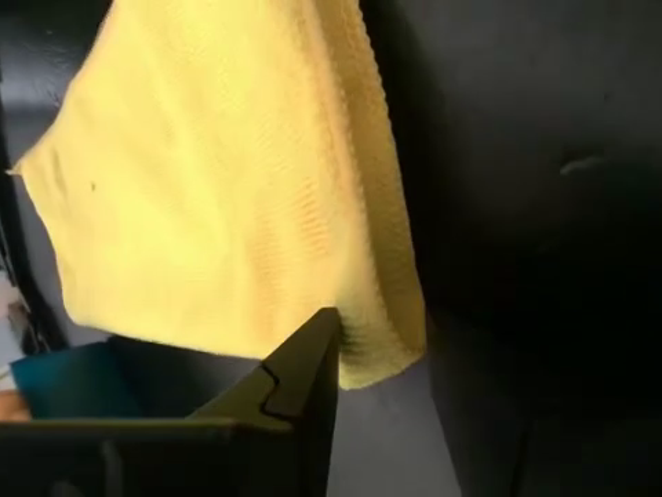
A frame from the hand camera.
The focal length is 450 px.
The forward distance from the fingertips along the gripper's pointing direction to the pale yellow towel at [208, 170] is 5.1 cm.
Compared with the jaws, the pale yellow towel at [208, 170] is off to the left.
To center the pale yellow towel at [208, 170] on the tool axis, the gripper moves 5.5 cm to the left and 3.1 cm up.
